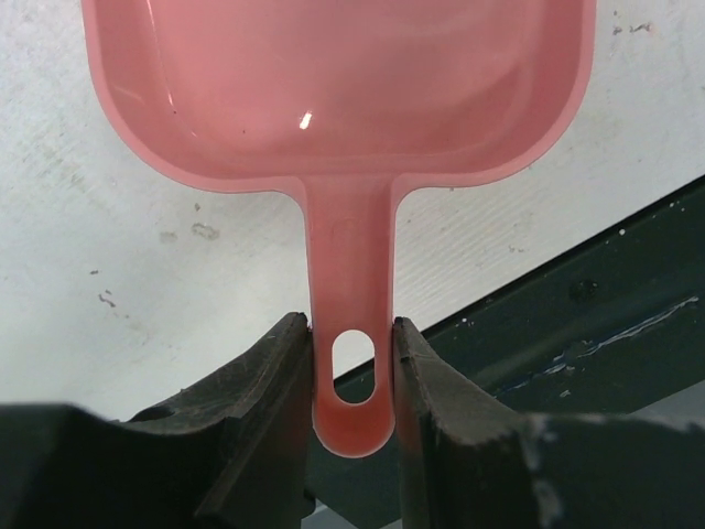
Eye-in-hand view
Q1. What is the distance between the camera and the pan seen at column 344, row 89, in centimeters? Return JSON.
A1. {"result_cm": 14.0}

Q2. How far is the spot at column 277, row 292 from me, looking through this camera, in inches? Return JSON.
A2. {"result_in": 9.1}

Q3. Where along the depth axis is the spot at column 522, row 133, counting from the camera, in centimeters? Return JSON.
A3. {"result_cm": 13.8}

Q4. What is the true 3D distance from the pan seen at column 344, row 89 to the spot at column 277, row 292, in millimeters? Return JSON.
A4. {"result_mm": 117}

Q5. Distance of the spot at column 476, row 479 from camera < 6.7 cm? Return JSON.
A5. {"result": true}

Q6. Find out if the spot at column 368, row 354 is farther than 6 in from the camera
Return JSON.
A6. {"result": true}

